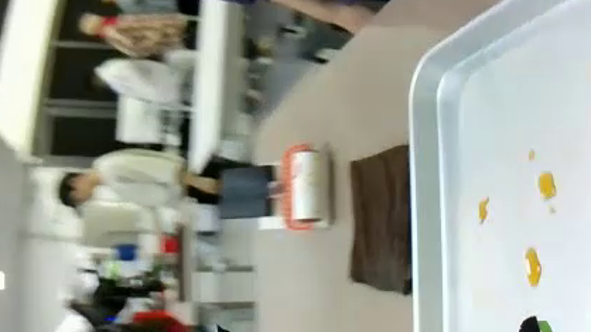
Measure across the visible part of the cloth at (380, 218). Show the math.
Physical size: about 16.4 cm
Edges: (380, 154), (380, 288)
Apparent size = 288 - 154 = 134 px
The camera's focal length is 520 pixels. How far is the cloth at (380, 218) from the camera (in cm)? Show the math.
Depth = focal length * physical size / apparent size = 520 * 16.4 / 134 = 63.6 cm
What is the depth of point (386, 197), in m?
0.61
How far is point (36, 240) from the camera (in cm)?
453.1
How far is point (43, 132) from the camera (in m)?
4.74
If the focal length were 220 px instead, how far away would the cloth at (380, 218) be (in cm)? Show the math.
Depth = focal length * physical size / apparent size = 220 * 16.4 / 134 = 26.9 cm
